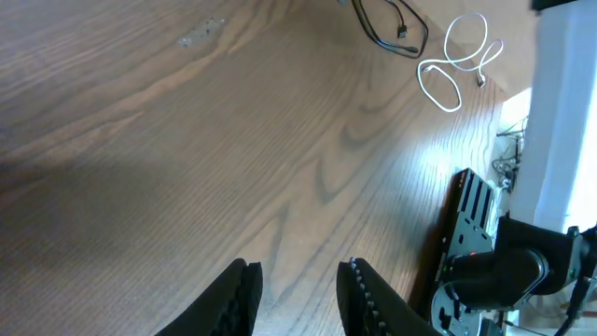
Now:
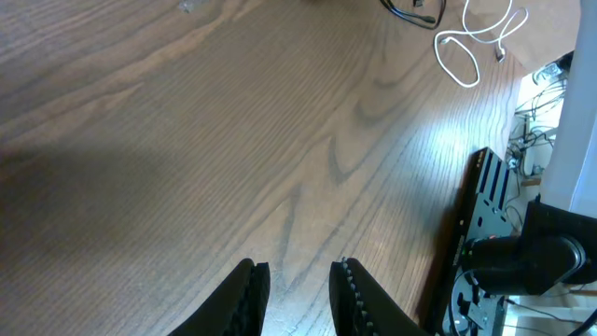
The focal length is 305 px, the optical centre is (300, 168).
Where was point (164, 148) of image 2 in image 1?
[161, 171]
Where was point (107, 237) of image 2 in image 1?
[106, 253]
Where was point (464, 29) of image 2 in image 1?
[445, 58]
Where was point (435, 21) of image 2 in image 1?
[418, 50]
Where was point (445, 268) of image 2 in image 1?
[428, 284]
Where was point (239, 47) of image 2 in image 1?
[232, 77]
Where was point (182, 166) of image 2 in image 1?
[177, 187]
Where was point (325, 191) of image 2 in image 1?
[311, 211]
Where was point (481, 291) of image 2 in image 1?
[462, 306]
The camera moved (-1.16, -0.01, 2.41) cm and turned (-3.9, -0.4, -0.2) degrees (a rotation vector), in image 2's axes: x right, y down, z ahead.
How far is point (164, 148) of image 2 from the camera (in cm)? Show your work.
Match in image 1: (161, 171)
Lens distortion: small
Without the rotation = (161, 171) rotated by (3.9, 0.4, 0.2) degrees = (163, 150)
Disparity in y = 150 - 148 = 2 px, too small to triangulate
Depth ≈ 27.8 cm
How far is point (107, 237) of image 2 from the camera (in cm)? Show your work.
Match in image 1: (106, 253)
Lens distortion: small
Without the rotation = (106, 253) rotated by (3.9, 0.4, 0.2) degrees = (112, 230)
Disparity in y = 230 - 237 = -7 px, too small to triangulate
Depth ≈ 23.6 cm
